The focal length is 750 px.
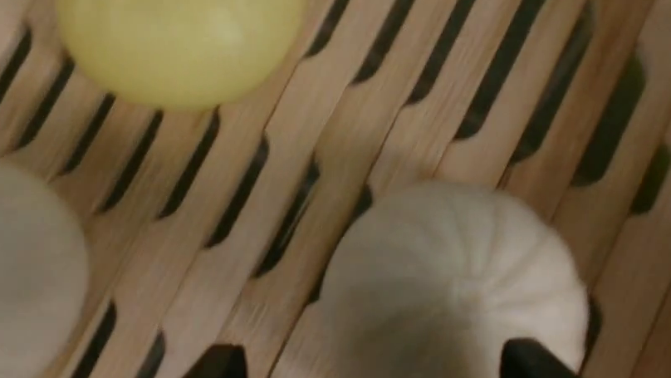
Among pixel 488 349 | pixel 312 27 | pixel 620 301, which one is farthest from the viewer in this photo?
pixel 312 27

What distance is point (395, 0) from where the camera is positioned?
0.186m

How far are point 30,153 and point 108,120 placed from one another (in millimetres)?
20

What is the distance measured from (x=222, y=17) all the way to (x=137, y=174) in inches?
2.04

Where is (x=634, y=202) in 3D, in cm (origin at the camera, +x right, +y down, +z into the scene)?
(6.6, 0.3, 16.6)

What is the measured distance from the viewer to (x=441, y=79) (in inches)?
7.09

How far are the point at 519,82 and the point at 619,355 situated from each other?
0.065 meters

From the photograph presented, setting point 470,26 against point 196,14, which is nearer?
point 196,14

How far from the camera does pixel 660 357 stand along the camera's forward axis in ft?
0.518

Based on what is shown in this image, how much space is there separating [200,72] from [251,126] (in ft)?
0.108

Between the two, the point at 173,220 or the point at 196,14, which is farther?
the point at 173,220

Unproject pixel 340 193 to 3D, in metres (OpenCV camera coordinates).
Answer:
(0.001, 0.001, 0.175)

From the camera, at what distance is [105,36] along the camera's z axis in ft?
0.474

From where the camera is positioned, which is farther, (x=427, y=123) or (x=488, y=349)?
(x=427, y=123)

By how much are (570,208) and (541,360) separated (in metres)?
0.071

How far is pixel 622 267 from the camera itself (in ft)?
0.536

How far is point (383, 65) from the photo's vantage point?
0.183 m

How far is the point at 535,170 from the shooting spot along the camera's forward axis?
6.78 inches

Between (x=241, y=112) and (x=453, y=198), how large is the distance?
5.6cm

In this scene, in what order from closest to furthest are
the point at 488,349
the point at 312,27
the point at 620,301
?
1. the point at 488,349
2. the point at 620,301
3. the point at 312,27

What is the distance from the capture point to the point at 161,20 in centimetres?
14.1

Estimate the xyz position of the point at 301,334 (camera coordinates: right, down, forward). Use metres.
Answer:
(-0.008, 0.033, 0.169)

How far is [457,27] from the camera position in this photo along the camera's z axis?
0.182 m
